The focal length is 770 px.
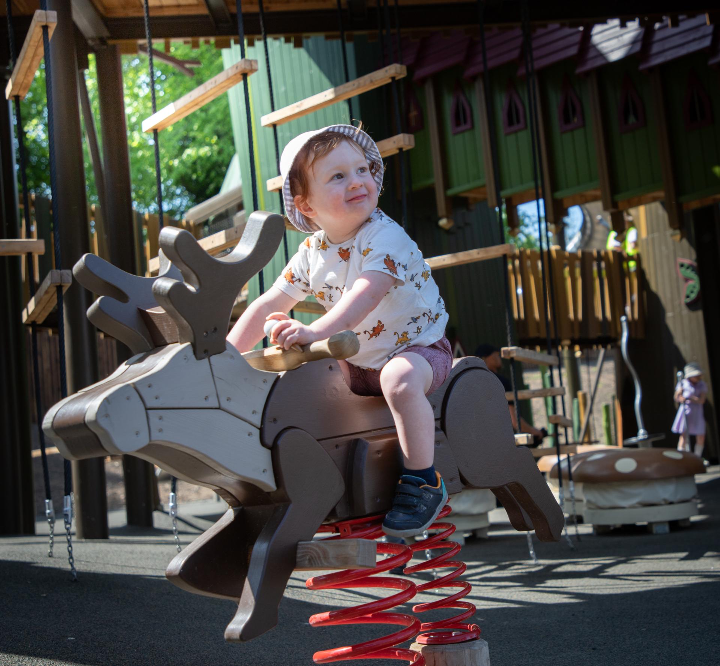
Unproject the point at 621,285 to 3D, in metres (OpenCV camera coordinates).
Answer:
(4.43, -0.80, 13.06)

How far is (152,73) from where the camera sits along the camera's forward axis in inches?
155

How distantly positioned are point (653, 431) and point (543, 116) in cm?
606

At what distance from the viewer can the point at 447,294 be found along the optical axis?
10562 millimetres

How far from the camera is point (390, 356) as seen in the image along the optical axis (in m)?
2.08

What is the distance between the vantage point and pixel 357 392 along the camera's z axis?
2.15 meters

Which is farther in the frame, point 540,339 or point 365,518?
point 540,339

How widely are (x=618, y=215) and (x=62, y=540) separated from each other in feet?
23.9

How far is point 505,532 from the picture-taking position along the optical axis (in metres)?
7.04

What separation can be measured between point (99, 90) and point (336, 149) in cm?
504

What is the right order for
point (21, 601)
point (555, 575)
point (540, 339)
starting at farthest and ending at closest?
point (540, 339) > point (555, 575) > point (21, 601)

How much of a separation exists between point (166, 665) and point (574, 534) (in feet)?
15.6

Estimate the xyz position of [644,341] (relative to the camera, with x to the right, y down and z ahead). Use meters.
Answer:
(4.89, 0.14, 13.24)

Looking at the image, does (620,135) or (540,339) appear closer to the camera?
(620,135)

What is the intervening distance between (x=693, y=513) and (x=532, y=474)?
460 centimetres

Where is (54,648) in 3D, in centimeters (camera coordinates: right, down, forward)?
(-103, 107, 261)

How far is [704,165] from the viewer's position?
873 cm

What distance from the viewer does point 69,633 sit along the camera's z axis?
2.79m

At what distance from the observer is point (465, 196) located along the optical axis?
10617 millimetres

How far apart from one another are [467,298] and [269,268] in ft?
9.57

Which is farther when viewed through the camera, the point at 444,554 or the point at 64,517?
the point at 64,517

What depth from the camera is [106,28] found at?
566 cm

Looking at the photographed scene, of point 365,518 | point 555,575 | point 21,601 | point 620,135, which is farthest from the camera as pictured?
point 620,135
